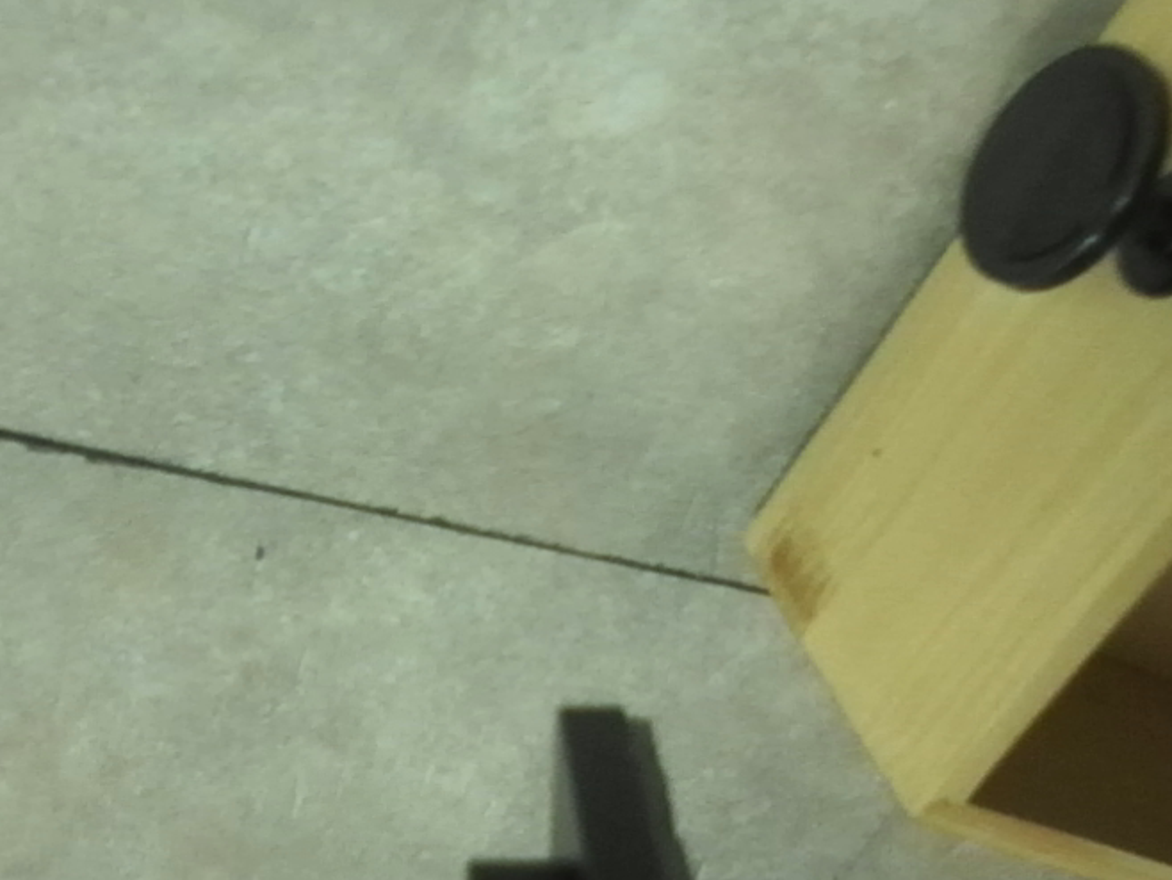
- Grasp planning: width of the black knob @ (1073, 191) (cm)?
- approximately 2.7 cm
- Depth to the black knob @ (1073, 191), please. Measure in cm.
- approximately 22.8 cm
